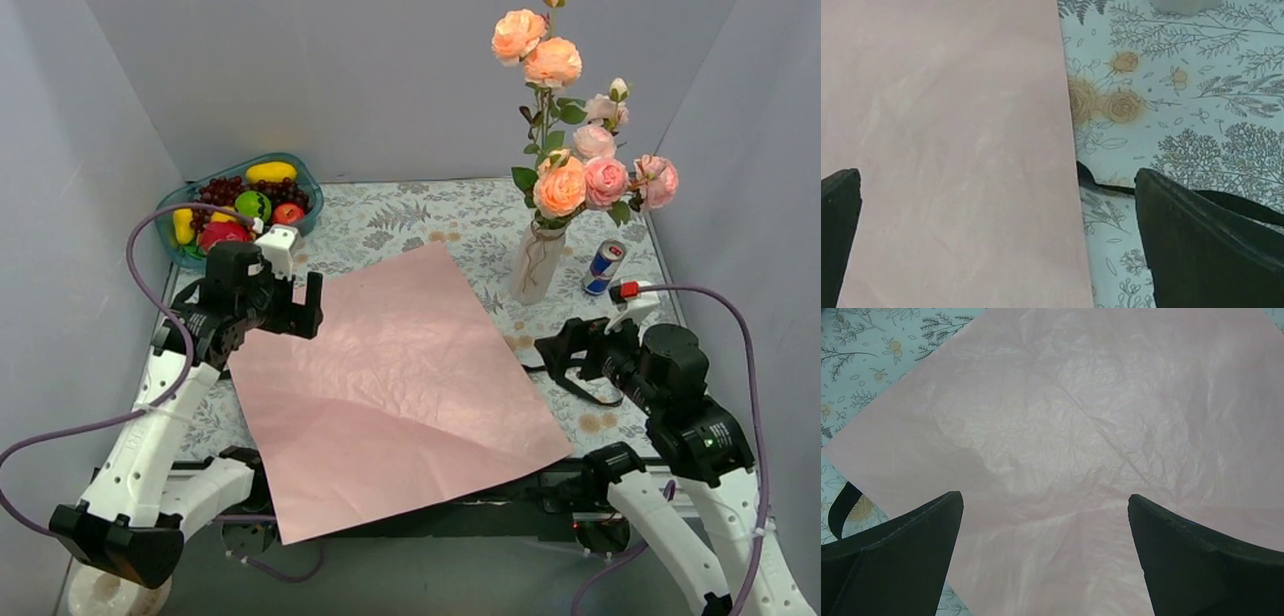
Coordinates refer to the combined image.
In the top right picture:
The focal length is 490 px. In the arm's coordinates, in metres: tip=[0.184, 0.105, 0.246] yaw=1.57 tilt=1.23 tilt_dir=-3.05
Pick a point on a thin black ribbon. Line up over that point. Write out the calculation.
Thin black ribbon: at (1260, 208)
Going straight down, the gripper lands at: (1078, 246)
Gap right in the image ≈ 0.130 m
Gap up in the image ≈ 0.024 m
Image right, in the arm's axes = (cos(yaw), sin(yaw)) = (cos(1.57), sin(1.57)) = (0.001, 1.000)
Image up, in the arm's axes = (-sin(yaw), cos(yaw)) = (-1.000, 0.001)
Move = gap right × image right + gap up × image up = 0.130 × (0.001, 1.000) + 0.024 × (-1.000, 0.001) = (-0.024, 0.130) m
Target = tip + move = (0.184, 0.105) + (-0.024, 0.130) = (0.160, 0.235) m
Length of the move = √((-0.024)² + 0.130²) = 0.132 m
Already lined up (within 0.02 m)? 0.132 ≥ 0.02, so no
